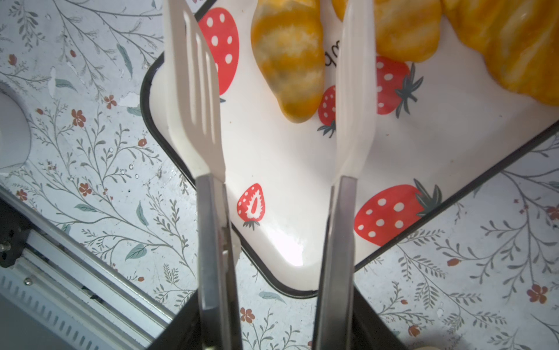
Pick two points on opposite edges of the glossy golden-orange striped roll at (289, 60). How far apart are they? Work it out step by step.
True size: about 5.4 cm
Edges: (256, 63), (324, 57)
Size in pixels = sqrt((324 - 256)^2 + (63 - 57)^2) = 68 px
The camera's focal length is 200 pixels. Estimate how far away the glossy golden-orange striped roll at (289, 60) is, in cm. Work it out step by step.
Distance from the camera = focal length * true size / size in pixels = 200 * 5.4 / 68 = 15.9 cm
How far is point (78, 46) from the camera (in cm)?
21.3
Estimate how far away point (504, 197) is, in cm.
18.0
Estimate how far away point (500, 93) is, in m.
0.166
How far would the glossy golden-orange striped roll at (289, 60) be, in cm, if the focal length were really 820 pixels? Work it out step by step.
Distance from the camera = focal length * true size / size in pixels = 820 * 5.4 / 68 = 65.1 cm
